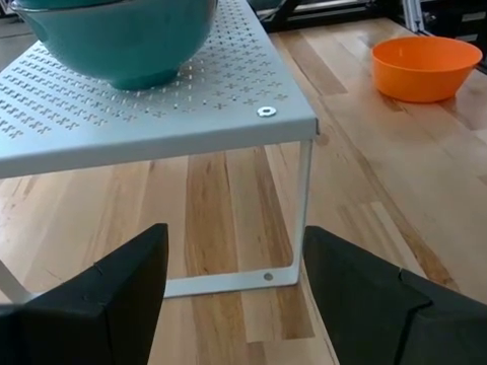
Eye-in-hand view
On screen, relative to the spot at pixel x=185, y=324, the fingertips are higher.
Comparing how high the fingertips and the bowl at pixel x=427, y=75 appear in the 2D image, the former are lower.
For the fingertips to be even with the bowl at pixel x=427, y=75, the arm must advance 29.6 cm.
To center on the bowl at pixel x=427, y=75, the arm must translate right.
